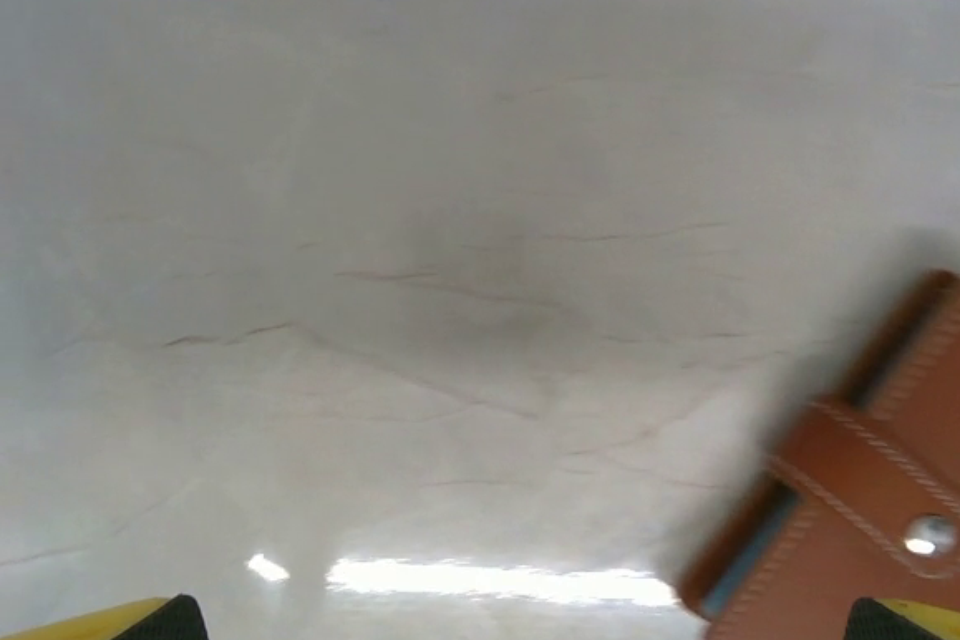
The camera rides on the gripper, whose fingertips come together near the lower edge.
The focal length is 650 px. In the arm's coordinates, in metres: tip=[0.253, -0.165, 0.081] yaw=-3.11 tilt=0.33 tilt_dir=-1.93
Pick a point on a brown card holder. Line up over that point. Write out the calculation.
Brown card holder: at (939, 426)
Where the gripper would land: (487, 494)
Error right in the picture ≈ 0.100 m
Error up in the picture ≈ 0.018 m
Picture right, in the arm's axes = (cos(yaw), sin(yaw)) = (cos(-3.11), sin(-3.11)) = (-1.000, -0.032)
Picture up, in the arm's axes = (-sin(yaw), cos(yaw)) = (0.032, -1.000)
Move = error right · picture right + error up · picture up = 0.100 · (-1.000, -0.032) + 0.018 · (0.032, -1.000) = (-0.099, -0.021) m
Target = tip + move = (0.253, -0.165) + (-0.099, -0.021) = (0.154, -0.186) m
Distance to move = √((-0.099)² + (-0.021)²) = 0.101 m
Lined up already (within 0.02 m)? 0.101 ≥ 0.02, so no
